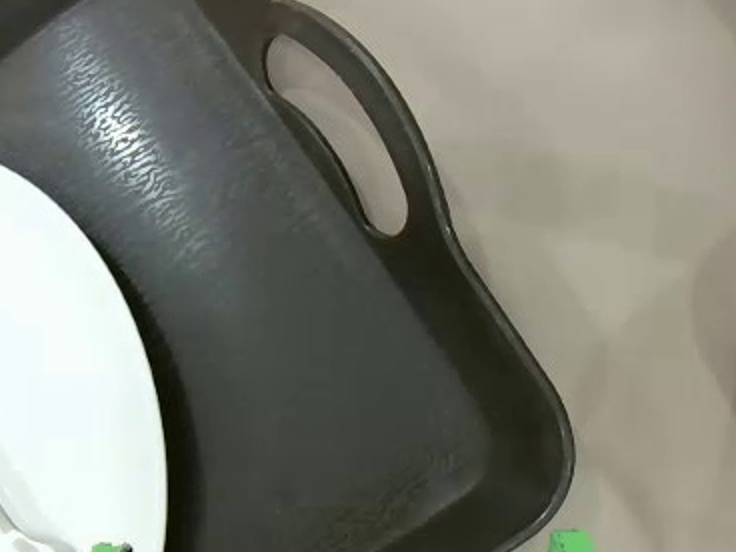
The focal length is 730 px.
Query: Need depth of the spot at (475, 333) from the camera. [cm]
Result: About 23.0 cm.
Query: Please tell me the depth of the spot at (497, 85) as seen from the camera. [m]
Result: Depth: 0.261 m.
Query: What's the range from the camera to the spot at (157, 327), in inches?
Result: The depth is 9.8 in.
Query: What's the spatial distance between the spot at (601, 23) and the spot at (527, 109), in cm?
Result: ~5.1 cm
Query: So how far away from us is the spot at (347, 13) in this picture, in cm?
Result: 27.2 cm.
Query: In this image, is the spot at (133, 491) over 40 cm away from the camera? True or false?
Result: false
